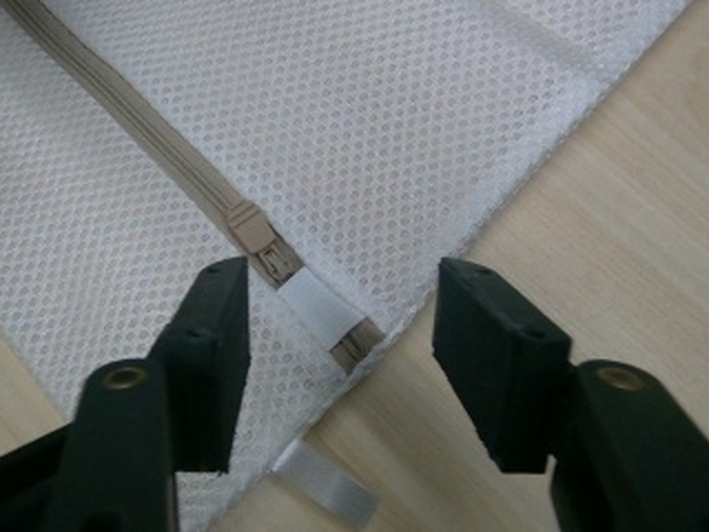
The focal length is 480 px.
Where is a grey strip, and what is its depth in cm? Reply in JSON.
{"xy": [329, 490], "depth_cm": 13.8}
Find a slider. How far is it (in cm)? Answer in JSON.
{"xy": [262, 236], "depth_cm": 15.4}
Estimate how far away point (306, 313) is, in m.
0.15
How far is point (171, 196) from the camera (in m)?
0.16
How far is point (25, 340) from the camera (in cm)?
15.5
